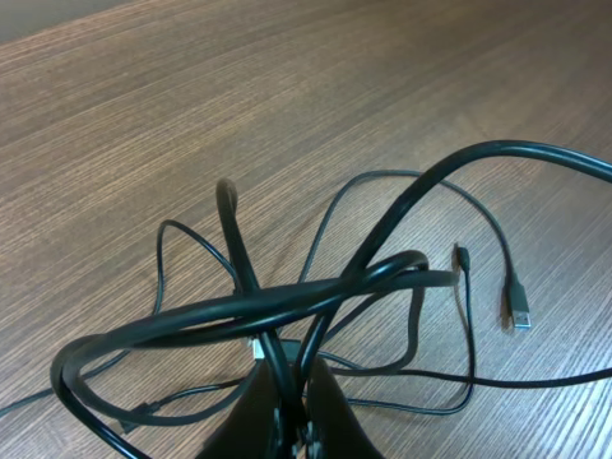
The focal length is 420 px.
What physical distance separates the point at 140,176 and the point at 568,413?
1.241 ft

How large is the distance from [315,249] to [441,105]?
228mm

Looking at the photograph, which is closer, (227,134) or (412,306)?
(412,306)

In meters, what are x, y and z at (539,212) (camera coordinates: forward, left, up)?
(0.405, -0.228, 0.017)

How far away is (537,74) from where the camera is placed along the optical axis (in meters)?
0.50

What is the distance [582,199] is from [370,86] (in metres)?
0.25

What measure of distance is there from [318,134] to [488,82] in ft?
0.77

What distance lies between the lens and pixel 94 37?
14.40 inches

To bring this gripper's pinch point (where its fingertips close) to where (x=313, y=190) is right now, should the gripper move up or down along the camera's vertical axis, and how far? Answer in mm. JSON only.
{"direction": "up", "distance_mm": 67}

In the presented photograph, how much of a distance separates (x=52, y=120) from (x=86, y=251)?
11.8 cm

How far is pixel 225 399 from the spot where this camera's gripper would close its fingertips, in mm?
193

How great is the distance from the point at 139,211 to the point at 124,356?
106mm

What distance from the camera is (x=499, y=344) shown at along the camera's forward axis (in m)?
0.33

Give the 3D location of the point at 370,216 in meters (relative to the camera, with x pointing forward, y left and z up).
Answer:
(0.355, -0.055, 0.011)

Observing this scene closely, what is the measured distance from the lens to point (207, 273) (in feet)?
0.98

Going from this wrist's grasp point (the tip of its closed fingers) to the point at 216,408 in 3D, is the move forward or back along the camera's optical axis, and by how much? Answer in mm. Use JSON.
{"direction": "forward", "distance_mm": 167}

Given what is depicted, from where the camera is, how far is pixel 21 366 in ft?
0.80

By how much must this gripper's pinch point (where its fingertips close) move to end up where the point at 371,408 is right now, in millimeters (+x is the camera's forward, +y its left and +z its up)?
(190, -48, -90)

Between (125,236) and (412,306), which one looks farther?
(412,306)

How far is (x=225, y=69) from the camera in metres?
0.39

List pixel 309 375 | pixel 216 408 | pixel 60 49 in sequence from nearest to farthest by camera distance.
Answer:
pixel 309 375, pixel 216 408, pixel 60 49

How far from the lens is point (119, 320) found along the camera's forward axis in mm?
270

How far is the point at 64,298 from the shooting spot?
0.27 meters

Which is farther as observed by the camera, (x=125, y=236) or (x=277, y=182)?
(x=277, y=182)

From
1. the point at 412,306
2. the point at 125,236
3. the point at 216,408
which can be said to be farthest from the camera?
the point at 412,306

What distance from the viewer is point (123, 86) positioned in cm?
35.0

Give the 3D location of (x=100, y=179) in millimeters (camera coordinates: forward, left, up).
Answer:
(309, 156, 38)
